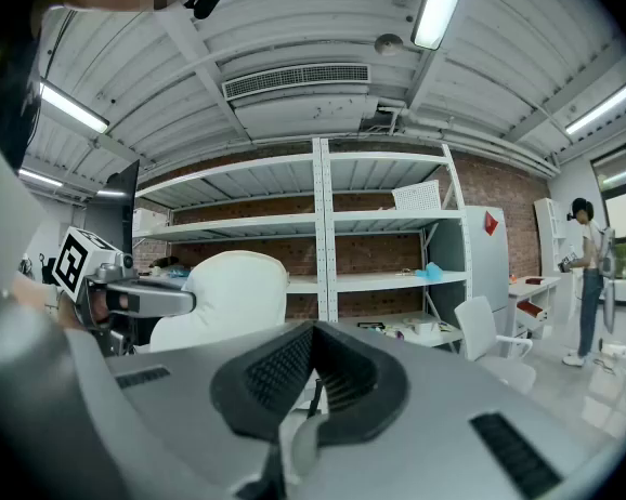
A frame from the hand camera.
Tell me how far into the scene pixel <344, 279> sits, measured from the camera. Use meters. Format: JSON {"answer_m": 1.070}
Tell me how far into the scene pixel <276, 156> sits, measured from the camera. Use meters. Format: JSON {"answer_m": 1.629}
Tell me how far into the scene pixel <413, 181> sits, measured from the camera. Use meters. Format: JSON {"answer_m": 1.297}
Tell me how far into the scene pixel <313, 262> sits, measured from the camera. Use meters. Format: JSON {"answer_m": 1.578}
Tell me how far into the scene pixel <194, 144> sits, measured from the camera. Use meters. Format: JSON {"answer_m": 1.723}
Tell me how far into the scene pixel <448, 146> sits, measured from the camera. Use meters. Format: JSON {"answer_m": 1.410}
